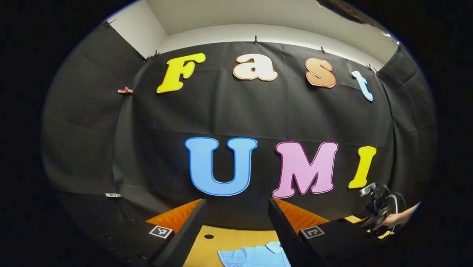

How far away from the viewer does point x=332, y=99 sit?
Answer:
54.1 cm.
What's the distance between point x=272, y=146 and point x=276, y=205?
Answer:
46.0 cm.
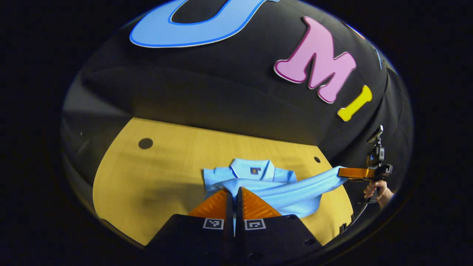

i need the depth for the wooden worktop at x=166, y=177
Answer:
27.2 cm.
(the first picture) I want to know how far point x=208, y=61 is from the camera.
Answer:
65.1 cm.
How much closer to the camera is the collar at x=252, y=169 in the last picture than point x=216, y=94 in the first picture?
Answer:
21.8 cm.
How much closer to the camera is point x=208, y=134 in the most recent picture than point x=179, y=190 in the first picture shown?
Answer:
14.0 cm.
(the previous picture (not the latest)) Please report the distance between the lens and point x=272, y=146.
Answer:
55.9 cm.
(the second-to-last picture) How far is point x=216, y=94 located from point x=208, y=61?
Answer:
27.3 cm.
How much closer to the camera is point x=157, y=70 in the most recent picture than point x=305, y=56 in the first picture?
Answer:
40.4 cm.
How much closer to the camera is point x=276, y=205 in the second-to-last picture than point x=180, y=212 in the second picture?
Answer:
9.3 cm.
